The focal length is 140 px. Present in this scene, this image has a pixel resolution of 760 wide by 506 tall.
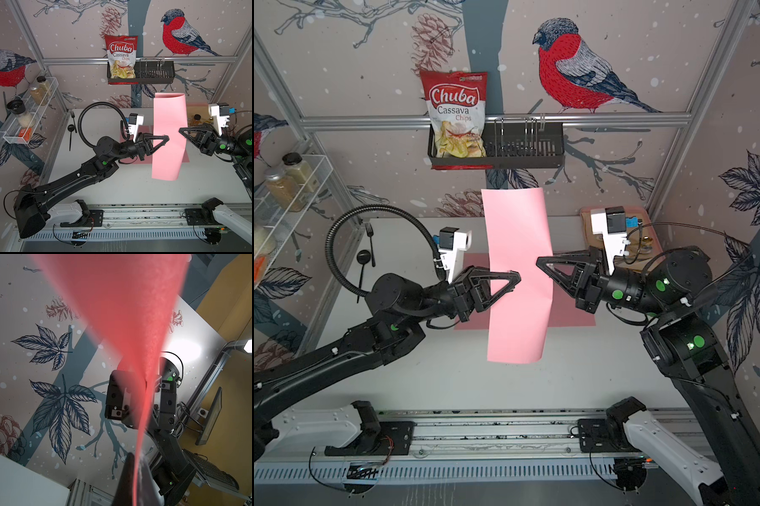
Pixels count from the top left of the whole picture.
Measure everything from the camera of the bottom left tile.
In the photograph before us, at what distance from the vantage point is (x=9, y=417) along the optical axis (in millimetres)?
616

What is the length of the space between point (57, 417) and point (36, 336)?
0.32m

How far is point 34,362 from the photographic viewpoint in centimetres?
60.3

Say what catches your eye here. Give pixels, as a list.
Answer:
- paper (124,308)

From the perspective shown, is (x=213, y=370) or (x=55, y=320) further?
(x=213, y=370)

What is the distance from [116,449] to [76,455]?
18.2cm

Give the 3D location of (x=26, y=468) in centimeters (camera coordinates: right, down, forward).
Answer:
(-38.8, 32.5, 58.5)

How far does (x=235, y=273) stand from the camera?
1100mm

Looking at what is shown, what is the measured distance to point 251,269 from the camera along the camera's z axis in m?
0.91

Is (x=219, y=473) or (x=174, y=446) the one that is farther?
(x=219, y=473)

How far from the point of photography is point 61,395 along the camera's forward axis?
632 mm

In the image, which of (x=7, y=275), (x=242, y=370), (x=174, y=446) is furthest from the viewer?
(x=242, y=370)

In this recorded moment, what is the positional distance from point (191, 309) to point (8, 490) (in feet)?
3.16

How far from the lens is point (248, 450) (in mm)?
837

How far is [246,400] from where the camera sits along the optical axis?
0.80 metres

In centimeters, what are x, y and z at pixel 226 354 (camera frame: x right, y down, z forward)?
(49.2, -11.8, 66.2)

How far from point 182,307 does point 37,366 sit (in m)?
0.69

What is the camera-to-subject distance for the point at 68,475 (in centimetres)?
67.5
